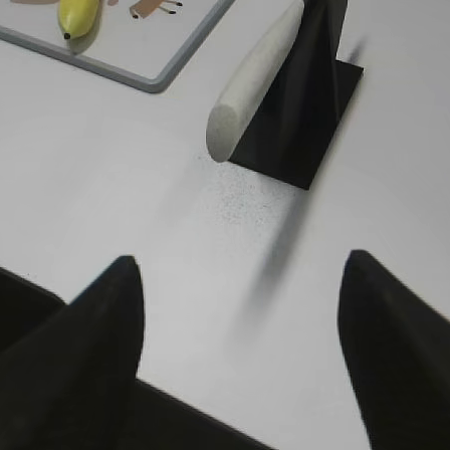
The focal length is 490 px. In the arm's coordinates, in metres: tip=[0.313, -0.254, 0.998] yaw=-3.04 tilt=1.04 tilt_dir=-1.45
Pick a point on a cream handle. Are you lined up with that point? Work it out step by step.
Cream handle: pixel (255, 73)
Where the gripper would land, going straight down: (257, 444)
Offset right in the image ≈ 0.007 m
Offset up in the image ≈ 0.164 m
Image right, in the arm's axes = (cos(yaw), sin(yaw)) = (cos(-3.04), sin(-3.04)) = (-0.995, -0.101)
Image up, in the arm's axes = (-sin(yaw), cos(yaw)) = (0.101, -0.995)
Move = offset right × image right + offset up × image up = 0.007 × (-0.995, -0.101) + 0.164 × (0.101, -0.995) = (0.010, -0.164) m
Goal = tip + move = (0.313, -0.254) + (0.010, -0.164) = (0.323, -0.418) m
Distance to move = √(0.010² + (-0.164)²) = 0.164 m
Lined up (within 0.02 m)? 0.164 ≥ 0.02, so no
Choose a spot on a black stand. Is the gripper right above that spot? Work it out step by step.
Black stand: pixel (312, 109)
Where the gripper would land, going straight down: (257, 444)
Offset right in the image ≈ 0.057 m
Offset up in the image ≈ 0.255 m
Image right, in the arm's axes = (cos(yaw), sin(yaw)) = (cos(-3.04), sin(-3.04)) = (-0.995, -0.101)
Image up, in the arm's axes = (-sin(yaw), cos(yaw)) = (0.101, -0.995)
Move = offset right × image right + offset up × image up = 0.057 × (-0.995, -0.101) + 0.255 × (0.101, -0.995) = (-0.031, -0.259) m
Goal = tip + move = (0.313, -0.254) + (-0.031, -0.259) = (0.282, -0.513) m
Distance to move = √((-0.031)² + (-0.259)²) = 0.261 m
Lined up (within 0.02 m)? 0.261 ≥ 0.02, so no
